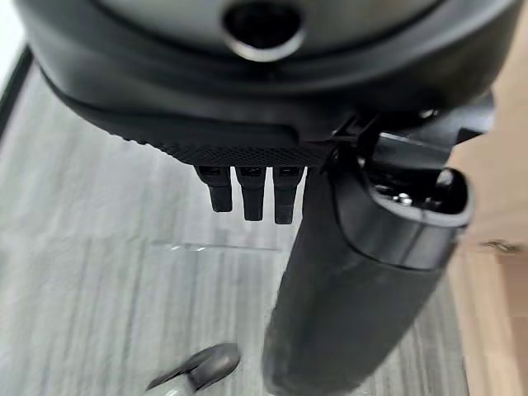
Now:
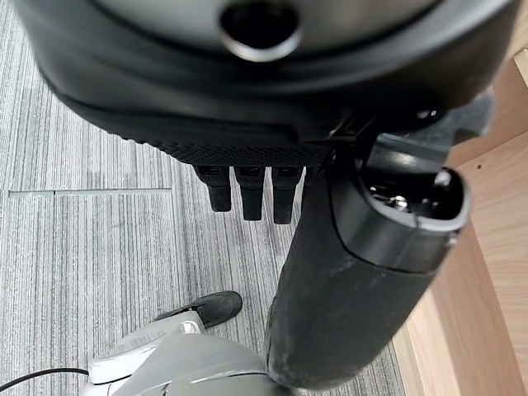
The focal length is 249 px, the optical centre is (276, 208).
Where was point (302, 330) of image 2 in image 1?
on the gripper
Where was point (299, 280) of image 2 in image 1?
on the gripper
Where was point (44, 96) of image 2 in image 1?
hidden
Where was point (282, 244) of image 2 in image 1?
hidden
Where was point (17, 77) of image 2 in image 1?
hidden
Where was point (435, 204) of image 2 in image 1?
on the gripper
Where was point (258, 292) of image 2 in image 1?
hidden
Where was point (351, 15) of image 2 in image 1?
on the gripper
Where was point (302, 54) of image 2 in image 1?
on the gripper
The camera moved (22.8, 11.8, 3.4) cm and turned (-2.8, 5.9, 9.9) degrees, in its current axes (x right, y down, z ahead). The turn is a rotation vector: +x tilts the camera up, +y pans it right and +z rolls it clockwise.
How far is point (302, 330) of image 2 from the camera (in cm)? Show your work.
Match in image 1: it moves with the camera, so can't triangulate
Depth by eye ≈ 8.2 cm
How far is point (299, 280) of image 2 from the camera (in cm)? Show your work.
Match in image 1: it moves with the camera, so can't triangulate
Depth by eye ≈ 7.8 cm
